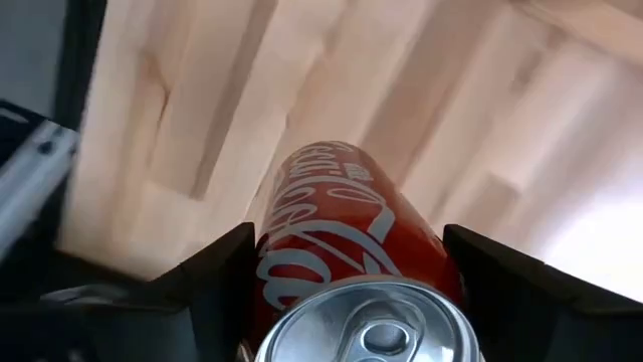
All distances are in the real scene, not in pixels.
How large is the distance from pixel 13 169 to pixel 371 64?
228 mm

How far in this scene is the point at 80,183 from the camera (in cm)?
23.2

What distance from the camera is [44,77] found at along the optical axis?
0.204m

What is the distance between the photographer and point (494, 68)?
0.211 m

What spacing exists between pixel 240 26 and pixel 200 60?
0.110 feet

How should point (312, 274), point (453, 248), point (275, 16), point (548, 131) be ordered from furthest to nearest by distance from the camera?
point (548, 131) → point (275, 16) → point (453, 248) → point (312, 274)

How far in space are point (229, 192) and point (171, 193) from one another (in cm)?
4.3

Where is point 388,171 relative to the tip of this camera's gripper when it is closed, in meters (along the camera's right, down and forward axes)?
(0.033, -0.025, 0.126)

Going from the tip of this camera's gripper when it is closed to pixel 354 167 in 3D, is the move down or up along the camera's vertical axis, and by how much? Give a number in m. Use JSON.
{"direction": "up", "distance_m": 0.023}

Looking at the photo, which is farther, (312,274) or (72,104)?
(72,104)

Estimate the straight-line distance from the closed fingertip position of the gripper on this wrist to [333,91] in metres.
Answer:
0.130

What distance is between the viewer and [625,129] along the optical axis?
229mm

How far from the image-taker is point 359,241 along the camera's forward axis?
7.7 centimetres

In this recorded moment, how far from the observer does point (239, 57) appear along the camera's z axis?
20.4cm

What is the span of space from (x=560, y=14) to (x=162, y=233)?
0.310 metres

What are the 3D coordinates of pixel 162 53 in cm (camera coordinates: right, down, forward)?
(-10.4, -7.9, 20.2)

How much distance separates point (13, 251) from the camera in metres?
0.229

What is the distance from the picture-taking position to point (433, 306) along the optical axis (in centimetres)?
7.2

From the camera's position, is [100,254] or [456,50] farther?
[100,254]

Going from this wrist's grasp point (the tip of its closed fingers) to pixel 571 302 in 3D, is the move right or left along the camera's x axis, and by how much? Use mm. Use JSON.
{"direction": "right", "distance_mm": 34}

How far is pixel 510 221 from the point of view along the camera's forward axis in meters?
0.253

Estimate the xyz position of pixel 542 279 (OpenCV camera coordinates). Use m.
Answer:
(0.045, 0.021, 0.068)

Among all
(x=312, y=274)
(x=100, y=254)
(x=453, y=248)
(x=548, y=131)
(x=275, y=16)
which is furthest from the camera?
(x=100, y=254)

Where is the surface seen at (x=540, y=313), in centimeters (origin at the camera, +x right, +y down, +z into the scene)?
(4.3, 2.7, 6.5)

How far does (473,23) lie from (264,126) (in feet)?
0.487

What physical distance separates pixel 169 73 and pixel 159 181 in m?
0.077

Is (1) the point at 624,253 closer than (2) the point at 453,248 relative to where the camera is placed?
No
